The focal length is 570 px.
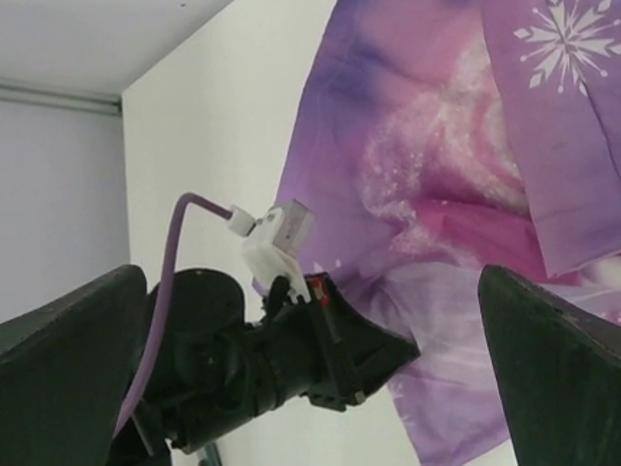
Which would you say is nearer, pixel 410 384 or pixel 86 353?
pixel 86 353

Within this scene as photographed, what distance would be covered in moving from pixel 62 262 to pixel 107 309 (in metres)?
0.869

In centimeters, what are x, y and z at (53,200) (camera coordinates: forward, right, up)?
(92.1, -41.7, 5.3)

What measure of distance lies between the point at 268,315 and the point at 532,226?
0.198 metres

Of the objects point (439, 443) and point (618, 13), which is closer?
point (618, 13)

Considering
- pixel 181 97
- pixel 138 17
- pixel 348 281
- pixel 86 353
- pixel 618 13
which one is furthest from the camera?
pixel 181 97

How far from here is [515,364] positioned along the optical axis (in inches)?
4.88

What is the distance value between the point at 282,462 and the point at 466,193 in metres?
0.362

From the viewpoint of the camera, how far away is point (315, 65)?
575 mm

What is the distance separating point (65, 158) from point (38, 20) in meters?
0.281

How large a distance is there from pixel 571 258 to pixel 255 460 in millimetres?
451

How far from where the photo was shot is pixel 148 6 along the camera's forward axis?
0.705 meters

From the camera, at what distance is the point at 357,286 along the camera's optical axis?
1.695 ft

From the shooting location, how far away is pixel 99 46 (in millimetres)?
797

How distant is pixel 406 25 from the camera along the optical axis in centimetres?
48.1

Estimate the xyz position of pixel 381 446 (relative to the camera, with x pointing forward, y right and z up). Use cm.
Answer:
(50.9, 6.3, -18.8)

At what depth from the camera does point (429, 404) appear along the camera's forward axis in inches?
18.42

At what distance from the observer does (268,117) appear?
0.640 m

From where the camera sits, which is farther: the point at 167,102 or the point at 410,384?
the point at 167,102

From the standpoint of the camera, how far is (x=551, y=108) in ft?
1.190

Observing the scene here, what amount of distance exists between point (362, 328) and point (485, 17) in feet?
0.829

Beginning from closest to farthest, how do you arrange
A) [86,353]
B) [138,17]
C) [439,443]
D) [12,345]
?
[12,345]
[86,353]
[439,443]
[138,17]

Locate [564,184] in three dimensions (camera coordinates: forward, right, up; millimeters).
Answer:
(356, 163, 31)
